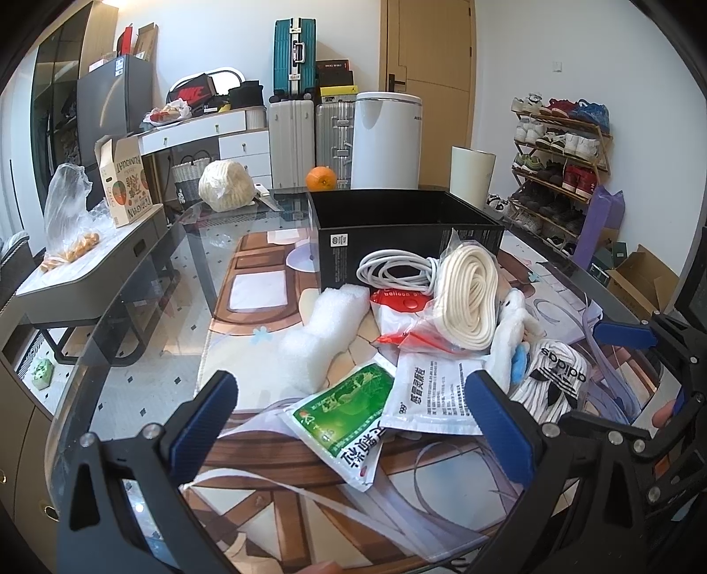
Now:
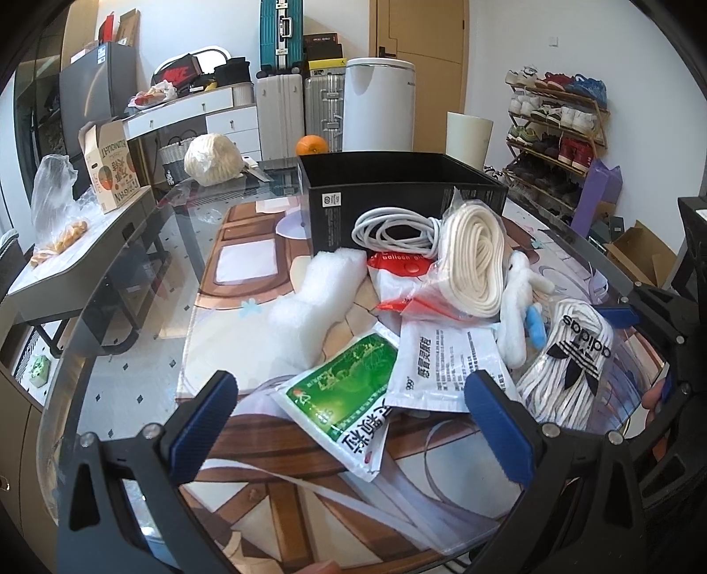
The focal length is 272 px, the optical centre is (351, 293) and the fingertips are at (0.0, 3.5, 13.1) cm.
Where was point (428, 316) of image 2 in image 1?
[423, 349]
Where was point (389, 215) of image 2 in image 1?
[390, 256]
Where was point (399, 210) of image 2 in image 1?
[400, 252]
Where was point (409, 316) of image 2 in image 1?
[406, 348]
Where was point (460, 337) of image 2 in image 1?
[452, 368]
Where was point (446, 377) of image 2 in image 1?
[436, 403]
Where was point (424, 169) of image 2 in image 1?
[425, 210]
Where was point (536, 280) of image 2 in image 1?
[528, 321]
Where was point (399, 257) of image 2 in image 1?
[399, 293]
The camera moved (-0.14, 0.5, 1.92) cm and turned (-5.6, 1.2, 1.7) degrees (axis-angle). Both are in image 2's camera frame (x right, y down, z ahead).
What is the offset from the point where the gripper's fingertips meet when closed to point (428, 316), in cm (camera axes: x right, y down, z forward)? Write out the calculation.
Same point in image 1: (423, 349)
Lens distortion: too large to triangulate
Estimated depth ≈ 16.5 cm
Right of the camera = (x - centre x) · depth / focal length = (428 - 351) · 16.5 / 272 = 4.7 cm
Down from the camera = (y - centre y) · depth / focal length = (316 - 293) · 16.5 / 272 = 1.4 cm
Offset = (right, down, depth) - fingertips = (4.7, 1.4, 16.5) - (0.0, 3.5, 13.1) = (4.7, -2.1, 3.4) cm
Would the fingertips close on that exact spot? no
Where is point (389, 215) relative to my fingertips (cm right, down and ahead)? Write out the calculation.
Same point in image 1: (390, 256)
Lens distortion: too large to triangulate
Estimated depth ≈ 16.6 cm
Right of the camera ≈ 2.3 cm
Down from the camera ≈ -5.0 cm
Offset = (right, down, depth) - fingertips = (2.3, -5.0, 16.6) - (0.0, 3.5, 13.1) = (2.3, -8.5, 3.5) cm
Would the fingertips close on that exact spot? no
